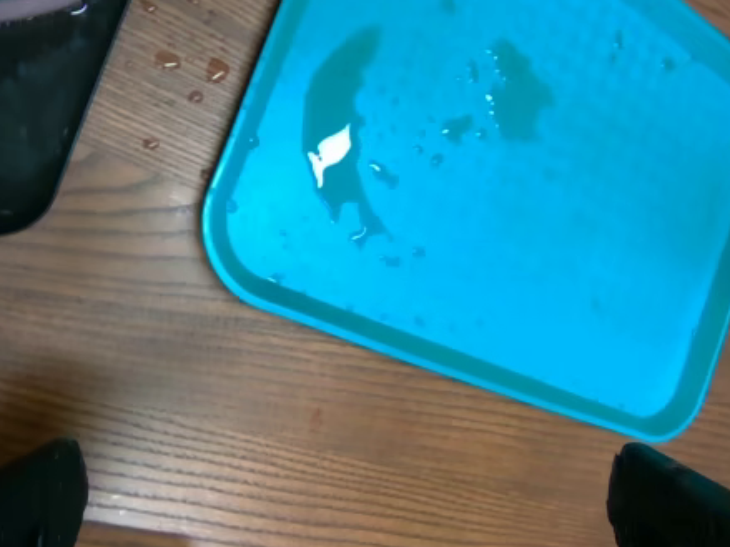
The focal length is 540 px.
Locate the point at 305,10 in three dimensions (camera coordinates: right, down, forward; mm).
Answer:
(-33, -142, 292)

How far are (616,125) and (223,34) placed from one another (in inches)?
10.84

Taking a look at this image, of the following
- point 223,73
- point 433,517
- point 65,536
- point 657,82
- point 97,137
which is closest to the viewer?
point 65,536

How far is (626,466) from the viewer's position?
3.61 inches

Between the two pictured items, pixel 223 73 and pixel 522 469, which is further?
pixel 522 469

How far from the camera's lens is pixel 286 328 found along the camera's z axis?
0.309 meters

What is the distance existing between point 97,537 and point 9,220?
0.558 feet

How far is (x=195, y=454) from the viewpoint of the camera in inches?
11.59

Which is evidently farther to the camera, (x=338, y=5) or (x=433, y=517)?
(x=433, y=517)

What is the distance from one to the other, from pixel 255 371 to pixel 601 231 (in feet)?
0.861

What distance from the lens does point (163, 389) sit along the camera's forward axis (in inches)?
11.20

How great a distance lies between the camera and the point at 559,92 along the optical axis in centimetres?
36.5

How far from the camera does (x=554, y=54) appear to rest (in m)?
0.361

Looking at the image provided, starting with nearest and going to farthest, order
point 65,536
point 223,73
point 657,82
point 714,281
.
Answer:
1. point 65,536
2. point 223,73
3. point 657,82
4. point 714,281

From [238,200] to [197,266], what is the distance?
0.042 m

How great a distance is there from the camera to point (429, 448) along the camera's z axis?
0.355m

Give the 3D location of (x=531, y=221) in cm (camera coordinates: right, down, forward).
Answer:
(11.1, -3.4, 36.7)

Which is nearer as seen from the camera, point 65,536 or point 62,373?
point 65,536

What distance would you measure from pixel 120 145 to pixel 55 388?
126 millimetres

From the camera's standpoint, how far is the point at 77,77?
0.828 ft

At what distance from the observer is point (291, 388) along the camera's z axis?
31.3cm

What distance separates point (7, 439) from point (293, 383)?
147 mm

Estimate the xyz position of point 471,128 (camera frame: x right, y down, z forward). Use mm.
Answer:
(66, -90, 341)
